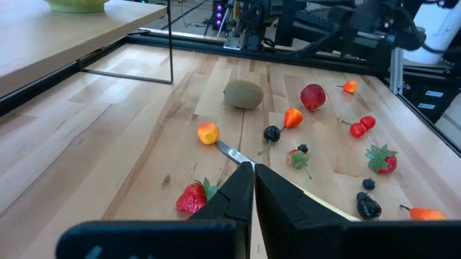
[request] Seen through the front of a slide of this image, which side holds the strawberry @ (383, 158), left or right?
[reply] right
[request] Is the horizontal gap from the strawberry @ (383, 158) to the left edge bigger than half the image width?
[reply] yes
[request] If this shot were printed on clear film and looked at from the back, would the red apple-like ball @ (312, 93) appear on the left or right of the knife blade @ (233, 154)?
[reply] left
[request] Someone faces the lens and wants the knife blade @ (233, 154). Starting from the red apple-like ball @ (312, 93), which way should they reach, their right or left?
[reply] right
